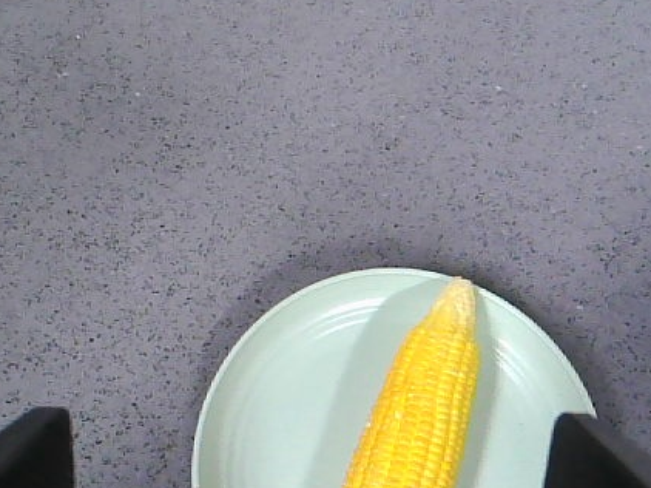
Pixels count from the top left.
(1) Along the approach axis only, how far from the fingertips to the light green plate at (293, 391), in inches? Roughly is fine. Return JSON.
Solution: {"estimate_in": 10}
